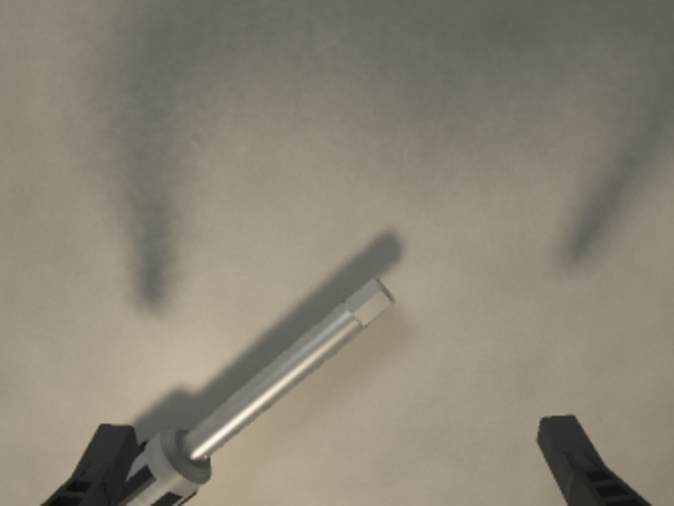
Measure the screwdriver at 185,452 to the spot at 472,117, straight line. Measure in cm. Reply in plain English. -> About 11.8 centimetres.
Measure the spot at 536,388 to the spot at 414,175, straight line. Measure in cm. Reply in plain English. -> About 7.9 centimetres.
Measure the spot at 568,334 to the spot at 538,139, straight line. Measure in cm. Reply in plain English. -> About 6.1 centimetres.
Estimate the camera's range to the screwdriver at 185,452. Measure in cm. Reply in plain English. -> Close to 15.6 centimetres.
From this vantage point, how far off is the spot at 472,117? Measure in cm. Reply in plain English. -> Close to 15.0 centimetres.
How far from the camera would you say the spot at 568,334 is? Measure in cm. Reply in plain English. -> About 17.2 centimetres.
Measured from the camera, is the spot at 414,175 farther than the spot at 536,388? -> nope
